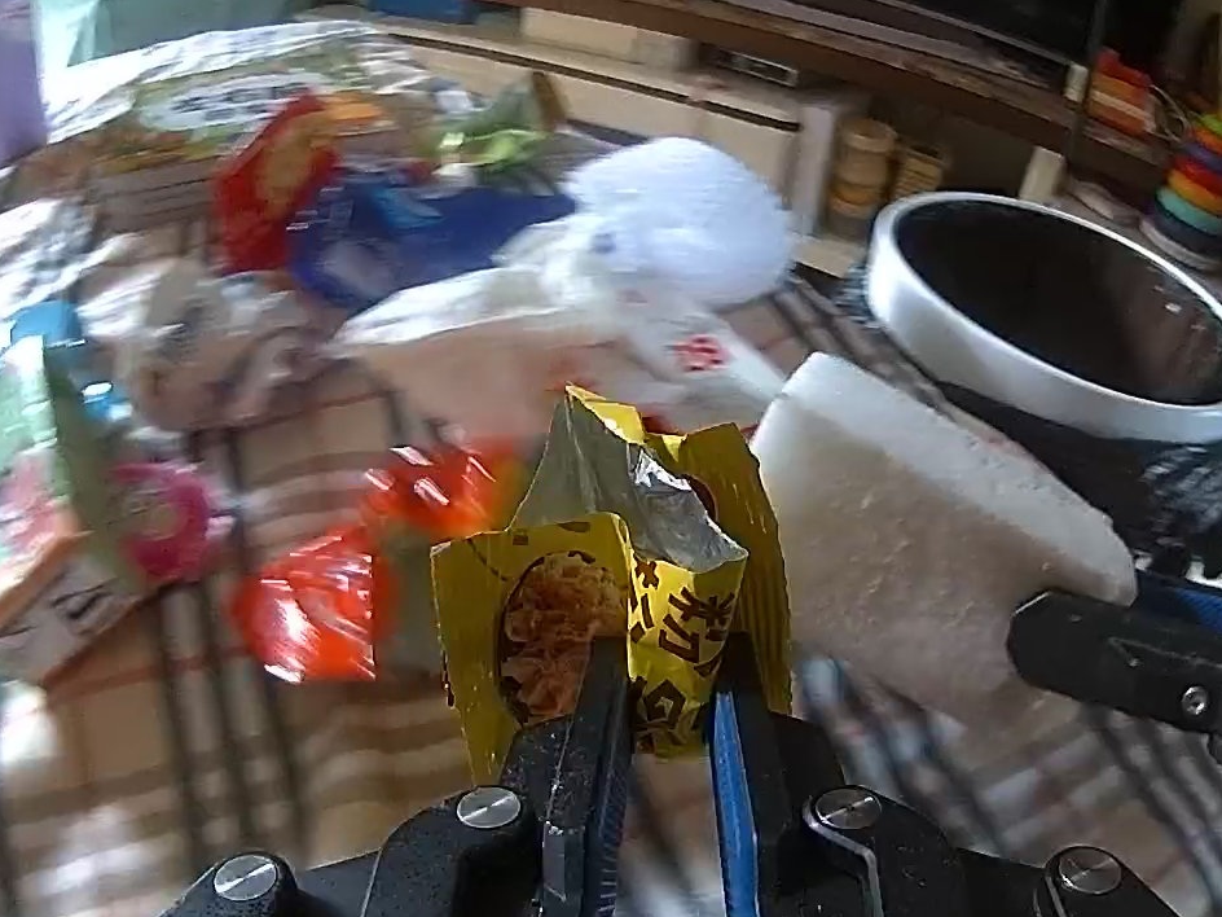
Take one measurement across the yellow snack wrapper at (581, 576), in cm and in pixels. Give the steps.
Actual size ≈ 5.1 cm
Endpoints: (433, 597), (778, 550)
Size in pixels = √((778 − 433)² + (597 − 550)²) = 348 px
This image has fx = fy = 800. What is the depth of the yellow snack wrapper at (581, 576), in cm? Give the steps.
Depth = focal length × actual size / size in pixels = 800 × 5.1 / 348 = 11.7 cm
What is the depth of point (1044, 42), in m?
1.06
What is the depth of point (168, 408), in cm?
20.9
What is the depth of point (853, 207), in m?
1.24
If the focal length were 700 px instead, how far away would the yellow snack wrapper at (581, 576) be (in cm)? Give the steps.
Depth = focal length × actual size / size in pixels = 700 × 5.1 / 348 = 10.3 cm
